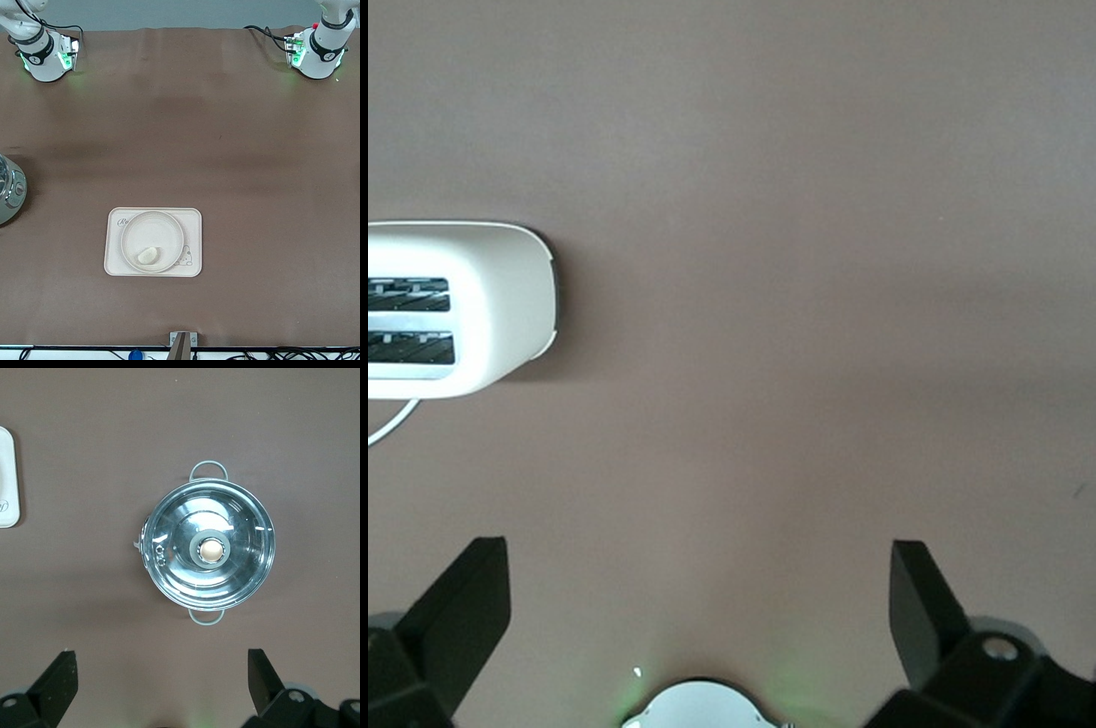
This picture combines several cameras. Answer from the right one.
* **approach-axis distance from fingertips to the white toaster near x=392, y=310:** 34.5 centimetres.
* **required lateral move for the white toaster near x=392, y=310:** Left.
